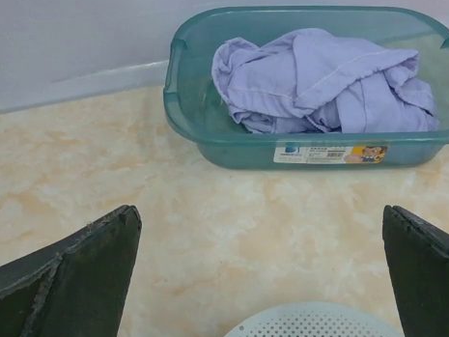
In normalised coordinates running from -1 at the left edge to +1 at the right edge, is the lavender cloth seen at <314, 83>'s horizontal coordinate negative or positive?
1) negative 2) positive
2)

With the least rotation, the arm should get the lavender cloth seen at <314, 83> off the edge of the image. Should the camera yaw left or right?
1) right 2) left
2)

